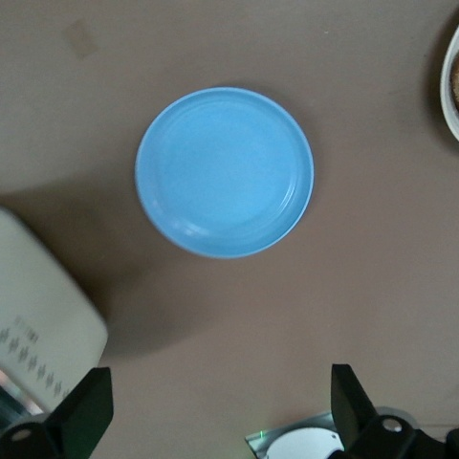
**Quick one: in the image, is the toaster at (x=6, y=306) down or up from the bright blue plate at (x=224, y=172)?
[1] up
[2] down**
2

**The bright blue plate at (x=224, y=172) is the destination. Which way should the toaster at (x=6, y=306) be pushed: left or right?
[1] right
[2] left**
1

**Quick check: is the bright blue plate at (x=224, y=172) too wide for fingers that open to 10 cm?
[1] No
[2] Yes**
2

